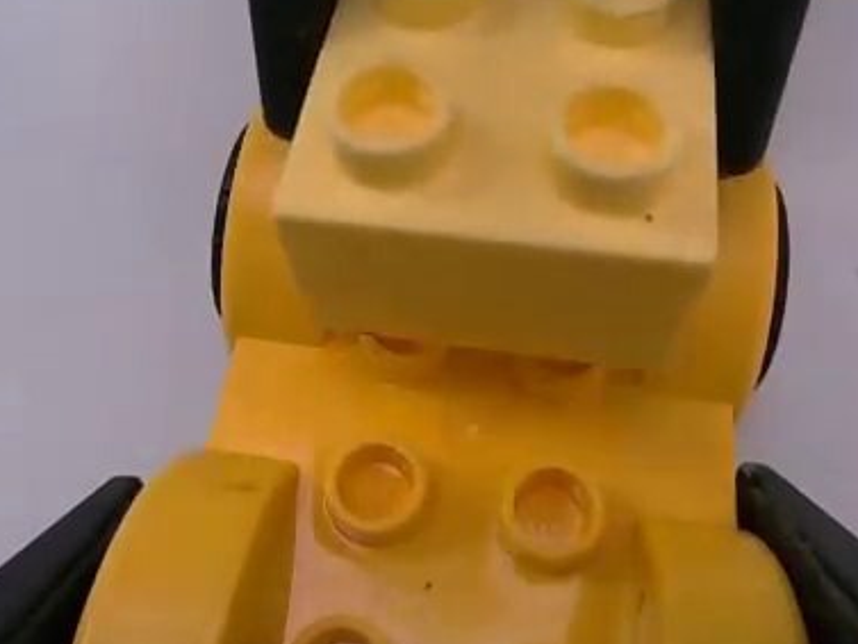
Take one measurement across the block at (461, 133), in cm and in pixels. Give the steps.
Real size ~ 3.3 cm
Opposite edges: (299, 122), (712, 150)
Size in the image = sqrt((712 - 299)**2 + (150 - 122)**2) = 414 px
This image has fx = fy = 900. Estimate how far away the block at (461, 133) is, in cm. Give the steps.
Depth = focal length * real size / size in the image = 900 * 3.3 / 414 = 7.2 cm
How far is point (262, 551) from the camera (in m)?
0.075
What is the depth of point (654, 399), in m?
0.092
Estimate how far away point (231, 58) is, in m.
0.159
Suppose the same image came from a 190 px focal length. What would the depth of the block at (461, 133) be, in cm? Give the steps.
Depth = focal length * real size / size in the image = 190 * 3.3 / 414 = 1.5 cm
